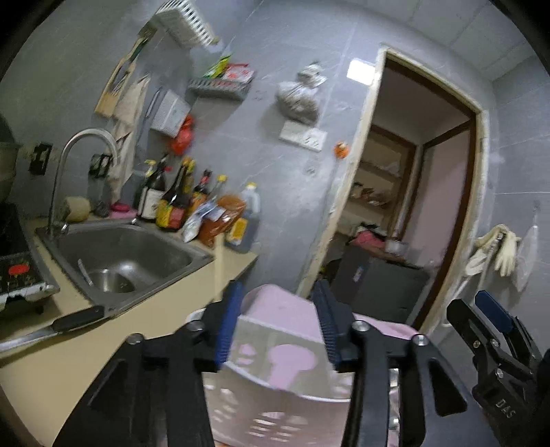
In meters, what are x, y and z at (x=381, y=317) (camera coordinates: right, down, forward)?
(0.690, 0.558, 1.175)

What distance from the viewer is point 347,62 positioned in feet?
2.33

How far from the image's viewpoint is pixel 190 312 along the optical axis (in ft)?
1.08

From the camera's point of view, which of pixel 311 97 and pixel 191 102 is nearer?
pixel 311 97

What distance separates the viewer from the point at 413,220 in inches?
65.25

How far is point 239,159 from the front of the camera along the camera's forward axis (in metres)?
0.82

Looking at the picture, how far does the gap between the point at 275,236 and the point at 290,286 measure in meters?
0.22

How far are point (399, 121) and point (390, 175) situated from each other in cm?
62.4

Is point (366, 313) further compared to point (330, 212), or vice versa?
point (366, 313)

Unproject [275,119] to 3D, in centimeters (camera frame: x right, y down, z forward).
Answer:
(-0.4, -46.4, 78.3)

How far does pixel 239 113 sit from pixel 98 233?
2.353 feet

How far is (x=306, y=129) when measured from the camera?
0.77 m

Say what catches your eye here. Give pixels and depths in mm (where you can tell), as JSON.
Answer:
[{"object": "black-handled knife", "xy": [58, 327]}, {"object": "stove", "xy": [17, 275]}, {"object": "steel sink", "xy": [120, 254], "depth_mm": 551}, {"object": "open doorway", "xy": [413, 206], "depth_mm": 1729}, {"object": "holder", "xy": [275, 389], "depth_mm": 106}, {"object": "beige counter", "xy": [144, 327], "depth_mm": 240}]

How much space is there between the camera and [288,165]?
0.80m

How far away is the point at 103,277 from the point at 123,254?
144mm

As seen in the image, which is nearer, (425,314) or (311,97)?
(311,97)

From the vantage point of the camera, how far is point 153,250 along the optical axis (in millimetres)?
599

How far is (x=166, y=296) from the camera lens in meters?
0.34
